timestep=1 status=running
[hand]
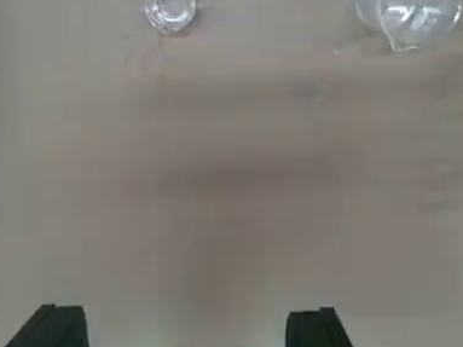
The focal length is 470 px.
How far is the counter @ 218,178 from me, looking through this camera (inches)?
23.0
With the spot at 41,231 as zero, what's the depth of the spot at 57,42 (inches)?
-3.5
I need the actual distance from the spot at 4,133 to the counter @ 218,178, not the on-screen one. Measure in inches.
10.5
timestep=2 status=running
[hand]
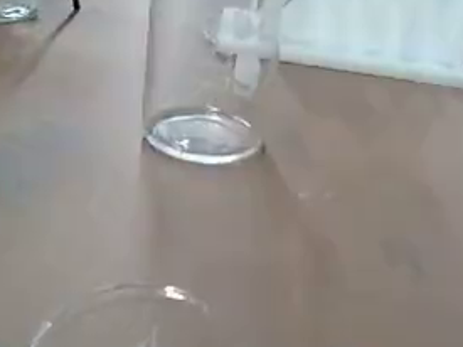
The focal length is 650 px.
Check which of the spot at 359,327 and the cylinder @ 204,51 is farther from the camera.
cylinder @ 204,51
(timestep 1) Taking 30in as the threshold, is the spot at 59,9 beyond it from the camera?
No
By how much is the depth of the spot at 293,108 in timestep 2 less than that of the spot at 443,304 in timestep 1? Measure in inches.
9.0
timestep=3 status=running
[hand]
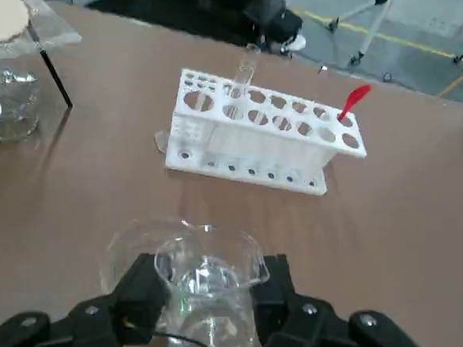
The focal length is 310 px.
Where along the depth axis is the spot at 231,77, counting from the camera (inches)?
20.2
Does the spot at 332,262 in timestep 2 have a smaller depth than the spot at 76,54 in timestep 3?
Yes
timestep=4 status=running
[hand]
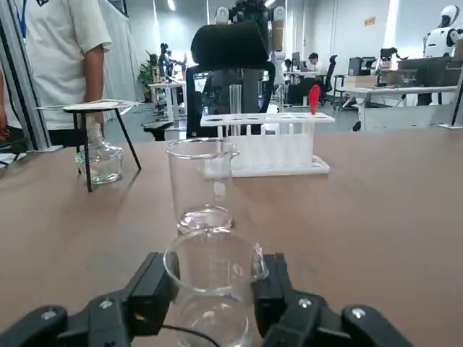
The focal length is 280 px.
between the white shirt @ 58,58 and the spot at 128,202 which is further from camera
white shirt @ 58,58
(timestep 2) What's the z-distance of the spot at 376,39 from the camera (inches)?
20.3
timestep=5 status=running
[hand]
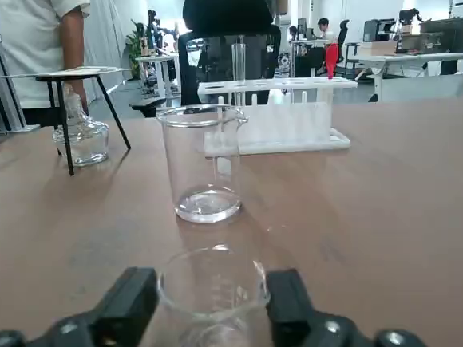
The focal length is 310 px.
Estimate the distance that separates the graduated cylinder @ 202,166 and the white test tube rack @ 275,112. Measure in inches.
9.0
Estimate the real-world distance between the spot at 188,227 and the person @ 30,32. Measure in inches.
41.4
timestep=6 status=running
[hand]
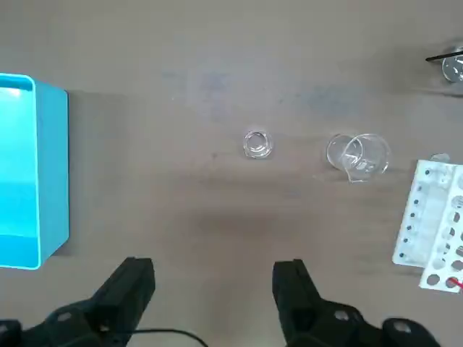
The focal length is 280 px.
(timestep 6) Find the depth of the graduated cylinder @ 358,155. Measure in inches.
21.3
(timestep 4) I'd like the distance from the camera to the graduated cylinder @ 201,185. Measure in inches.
11.6
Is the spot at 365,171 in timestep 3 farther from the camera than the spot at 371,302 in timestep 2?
Yes
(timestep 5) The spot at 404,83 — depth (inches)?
91.8
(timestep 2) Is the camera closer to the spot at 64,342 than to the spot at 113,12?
Yes
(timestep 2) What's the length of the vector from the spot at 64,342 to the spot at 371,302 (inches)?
4.7
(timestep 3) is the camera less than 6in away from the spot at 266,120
No
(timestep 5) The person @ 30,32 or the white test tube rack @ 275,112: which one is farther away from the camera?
person
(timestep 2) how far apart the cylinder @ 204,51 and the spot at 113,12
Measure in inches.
11.1
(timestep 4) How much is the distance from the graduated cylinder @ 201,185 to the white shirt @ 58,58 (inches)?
41.3
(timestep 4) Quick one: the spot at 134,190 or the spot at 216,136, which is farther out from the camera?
spot at 216,136
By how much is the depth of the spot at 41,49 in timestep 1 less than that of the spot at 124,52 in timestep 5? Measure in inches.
179.2
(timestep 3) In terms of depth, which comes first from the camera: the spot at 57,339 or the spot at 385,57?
spot at 57,339
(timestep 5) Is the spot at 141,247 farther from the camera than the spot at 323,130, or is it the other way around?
spot at 323,130
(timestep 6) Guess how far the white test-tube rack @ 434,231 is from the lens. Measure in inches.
19.9
